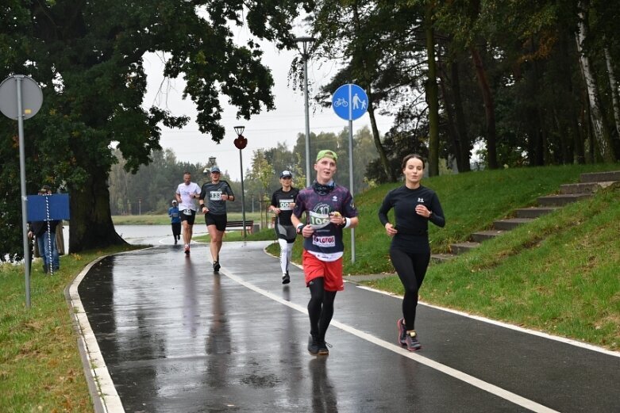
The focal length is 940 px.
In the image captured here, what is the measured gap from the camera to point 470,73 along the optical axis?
45844 millimetres

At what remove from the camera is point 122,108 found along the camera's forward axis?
28938 millimetres

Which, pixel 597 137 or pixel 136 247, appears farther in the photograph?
pixel 136 247

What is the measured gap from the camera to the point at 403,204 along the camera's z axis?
9055 millimetres

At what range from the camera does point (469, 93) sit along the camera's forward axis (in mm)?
47094

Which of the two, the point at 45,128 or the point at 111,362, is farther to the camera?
the point at 45,128

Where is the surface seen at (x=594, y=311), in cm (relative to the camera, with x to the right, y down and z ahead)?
(295, 109, 981)

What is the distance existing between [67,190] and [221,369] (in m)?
22.6

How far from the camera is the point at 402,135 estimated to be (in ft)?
174

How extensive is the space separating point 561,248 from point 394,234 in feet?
14.8

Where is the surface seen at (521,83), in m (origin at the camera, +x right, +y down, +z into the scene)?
(8.92, -5.20, 39.88)

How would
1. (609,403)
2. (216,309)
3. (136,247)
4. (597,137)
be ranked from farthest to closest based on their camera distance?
(136,247) > (597,137) > (216,309) > (609,403)

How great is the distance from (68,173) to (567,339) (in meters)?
21.4

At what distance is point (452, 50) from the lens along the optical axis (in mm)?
31469

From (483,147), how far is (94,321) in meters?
48.3

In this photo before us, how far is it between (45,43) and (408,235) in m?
24.0

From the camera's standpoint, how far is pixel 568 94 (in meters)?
35.7

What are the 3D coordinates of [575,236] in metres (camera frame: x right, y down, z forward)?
(3.66, 0.42, 13.04)

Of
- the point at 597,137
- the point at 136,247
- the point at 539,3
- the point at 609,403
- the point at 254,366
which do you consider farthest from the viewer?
the point at 136,247

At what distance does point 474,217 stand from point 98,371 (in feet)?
39.3

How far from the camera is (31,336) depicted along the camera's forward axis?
10523 mm

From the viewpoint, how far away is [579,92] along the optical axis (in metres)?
37.5

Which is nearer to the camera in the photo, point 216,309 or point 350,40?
point 216,309
